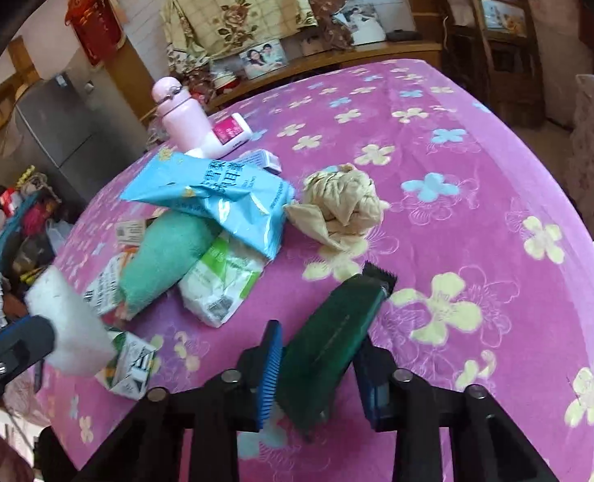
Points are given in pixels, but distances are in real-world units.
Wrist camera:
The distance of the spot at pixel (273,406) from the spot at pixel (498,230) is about 177 millimeters.
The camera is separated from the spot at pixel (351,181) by 139 millimeters.
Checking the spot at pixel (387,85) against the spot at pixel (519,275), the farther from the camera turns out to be the spot at pixel (387,85).
